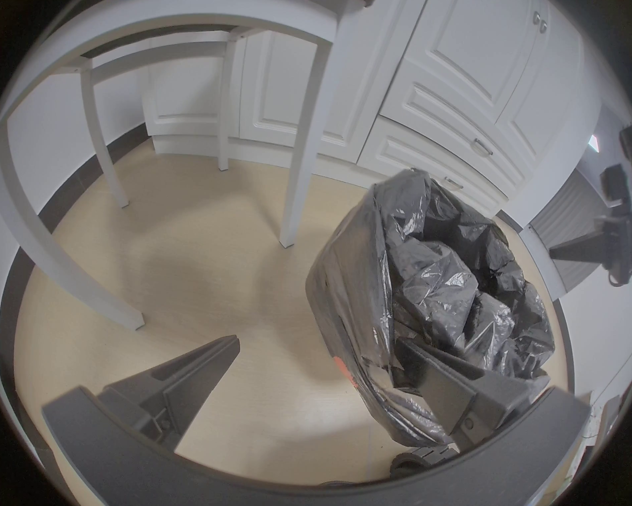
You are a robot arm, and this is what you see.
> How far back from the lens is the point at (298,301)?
30.7 centimetres.
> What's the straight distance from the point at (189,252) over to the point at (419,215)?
38.8 centimetres.
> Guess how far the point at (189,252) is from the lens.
30.2 centimetres.
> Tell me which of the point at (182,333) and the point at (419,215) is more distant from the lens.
The point at (182,333).
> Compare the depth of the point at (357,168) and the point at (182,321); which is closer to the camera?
The point at (182,321).
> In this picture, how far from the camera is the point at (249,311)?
27.4 centimetres.
